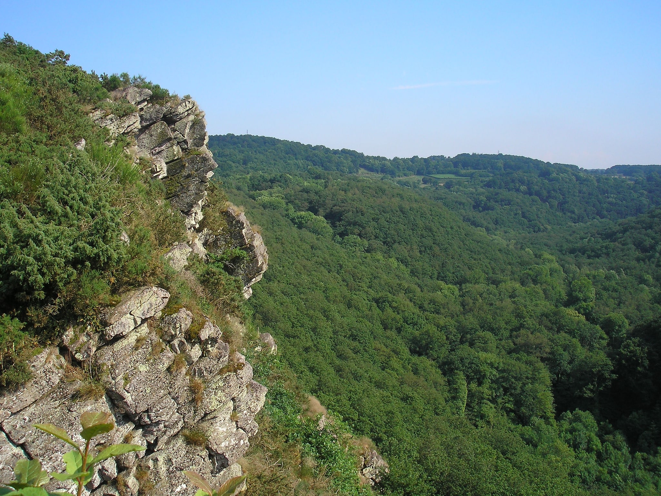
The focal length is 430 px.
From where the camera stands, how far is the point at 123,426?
6.71 meters

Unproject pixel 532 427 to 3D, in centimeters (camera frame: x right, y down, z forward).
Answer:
(1594, 1421, 3369)

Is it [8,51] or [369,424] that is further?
[369,424]

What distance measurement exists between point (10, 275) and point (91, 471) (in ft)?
18.4

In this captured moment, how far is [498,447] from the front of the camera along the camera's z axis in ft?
88.3

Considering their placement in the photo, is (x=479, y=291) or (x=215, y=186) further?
(x=479, y=291)

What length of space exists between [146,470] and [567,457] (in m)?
29.4

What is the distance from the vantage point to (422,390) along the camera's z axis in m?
34.4

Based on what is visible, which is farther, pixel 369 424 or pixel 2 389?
pixel 369 424

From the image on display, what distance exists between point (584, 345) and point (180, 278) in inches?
1901

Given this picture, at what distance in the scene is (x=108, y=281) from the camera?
7.10 meters

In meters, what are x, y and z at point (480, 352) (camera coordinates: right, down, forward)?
(15.21, 10.58, 43.09)

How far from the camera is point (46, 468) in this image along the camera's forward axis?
5.57m

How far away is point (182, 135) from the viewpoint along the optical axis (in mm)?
13539

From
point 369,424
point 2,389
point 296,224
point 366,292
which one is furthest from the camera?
point 296,224

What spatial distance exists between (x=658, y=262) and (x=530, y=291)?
2521cm

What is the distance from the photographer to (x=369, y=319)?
45719 mm

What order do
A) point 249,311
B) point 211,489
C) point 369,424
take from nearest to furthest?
point 211,489
point 249,311
point 369,424

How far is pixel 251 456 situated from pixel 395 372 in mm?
30149

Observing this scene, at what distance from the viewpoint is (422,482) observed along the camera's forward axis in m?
15.9

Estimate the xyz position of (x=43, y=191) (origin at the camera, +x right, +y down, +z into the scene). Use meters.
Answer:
(-4.86, -0.96, 7.21)

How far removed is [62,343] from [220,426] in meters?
2.96

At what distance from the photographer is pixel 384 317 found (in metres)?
47.5
